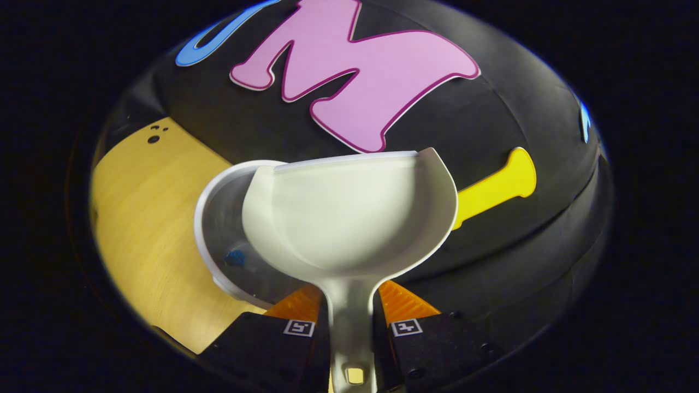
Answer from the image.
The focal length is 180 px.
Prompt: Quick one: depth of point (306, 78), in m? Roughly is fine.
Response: About 0.20 m.

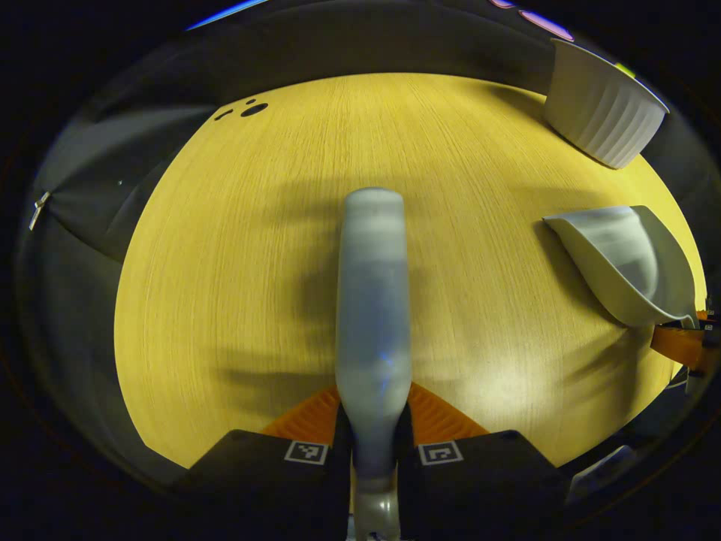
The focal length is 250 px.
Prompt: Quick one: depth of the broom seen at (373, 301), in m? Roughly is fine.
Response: About 0.12 m.

